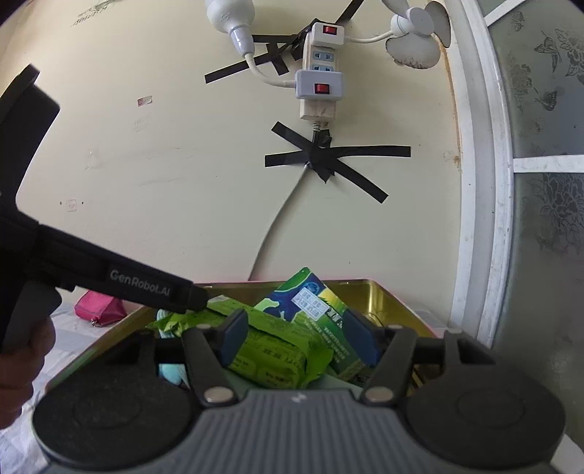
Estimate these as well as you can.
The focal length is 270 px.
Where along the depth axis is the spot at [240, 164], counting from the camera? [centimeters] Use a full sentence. The spot at [240, 164] appears at a camera distance of 40.8 centimeters.
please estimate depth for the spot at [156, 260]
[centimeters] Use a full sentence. The z-distance from the camera to the spot at [156, 260] is 43.6 centimeters.
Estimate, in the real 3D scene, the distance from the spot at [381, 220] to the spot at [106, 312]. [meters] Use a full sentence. The segment joining the spot at [381, 220] and the spot at [106, 312] has a length of 0.496 meters.
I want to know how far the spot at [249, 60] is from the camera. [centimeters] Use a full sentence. In camera coordinates, the spot at [249, 60] has a depth of 31.5 centimeters.
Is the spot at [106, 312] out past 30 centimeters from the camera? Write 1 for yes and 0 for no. 1
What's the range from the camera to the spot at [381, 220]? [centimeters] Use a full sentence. From where the picture was taken, the spot at [381, 220] is about 42.9 centimeters away.
